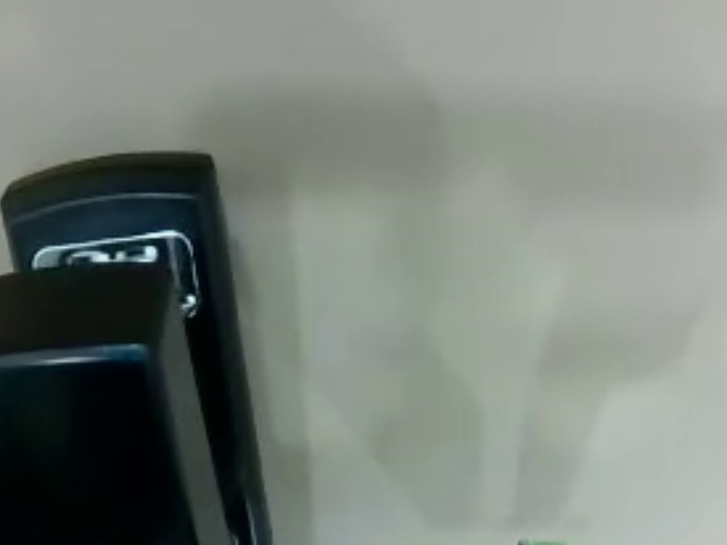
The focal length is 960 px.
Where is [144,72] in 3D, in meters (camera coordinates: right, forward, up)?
(-0.032, 0.137, 0.030)

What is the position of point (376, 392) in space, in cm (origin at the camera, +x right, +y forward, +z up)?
(0.2, 15.4, -1.9)

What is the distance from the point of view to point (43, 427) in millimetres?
96

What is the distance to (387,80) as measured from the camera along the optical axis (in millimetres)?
140

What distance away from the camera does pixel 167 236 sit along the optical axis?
0.446 ft

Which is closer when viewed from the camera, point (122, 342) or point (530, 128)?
point (122, 342)

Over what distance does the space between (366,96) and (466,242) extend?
2.7cm

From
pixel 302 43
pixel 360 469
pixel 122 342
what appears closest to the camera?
pixel 122 342

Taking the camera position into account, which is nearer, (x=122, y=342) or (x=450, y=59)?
(x=122, y=342)

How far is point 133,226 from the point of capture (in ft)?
0.443

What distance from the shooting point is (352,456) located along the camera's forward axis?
157 millimetres

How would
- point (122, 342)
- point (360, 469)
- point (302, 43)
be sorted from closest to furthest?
point (122, 342)
point (302, 43)
point (360, 469)

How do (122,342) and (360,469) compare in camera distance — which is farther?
(360,469)

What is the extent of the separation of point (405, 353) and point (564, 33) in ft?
0.183

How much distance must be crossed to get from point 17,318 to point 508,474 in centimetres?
9.3

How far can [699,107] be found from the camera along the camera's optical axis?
0.471ft

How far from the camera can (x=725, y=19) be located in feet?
0.458

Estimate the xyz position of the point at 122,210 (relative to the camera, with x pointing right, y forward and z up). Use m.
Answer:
(-0.034, 0.134, 0.009)

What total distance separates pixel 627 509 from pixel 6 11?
0.133 metres

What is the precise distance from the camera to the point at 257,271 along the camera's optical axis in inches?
5.79

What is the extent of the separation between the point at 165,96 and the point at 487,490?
8.4 cm

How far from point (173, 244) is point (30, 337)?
0.141 ft

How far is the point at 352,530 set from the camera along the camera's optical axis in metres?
0.161
